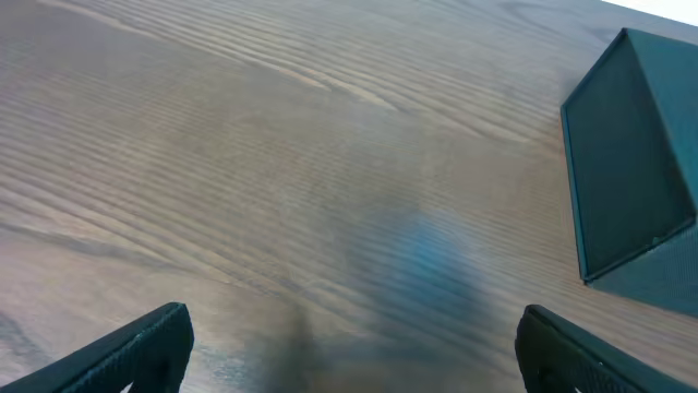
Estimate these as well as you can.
Question: Need depth of the spot at (398,177) from the camera.
Answer: 258 millimeters

Question: Compute the depth of the spot at (83,93) in camera coordinates.
Answer: 262 millimeters

Question: Please tell me the depth of the spot at (238,106) as seen from the camera.
Answer: 276 millimeters

Question: Does the spot at (169,47) appear closer to the camera than the spot at (136,177) in this picture?
Answer: no

Question: From this vantage point, how far off is the spot at (130,231)?
Answer: 207 millimeters

Question: Estimate the camera's range to the spot at (509,44).
Answer: 386 millimeters

Question: Any idea how far the spot at (83,93) is from the spot at (398,177)?
Answer: 243 millimeters

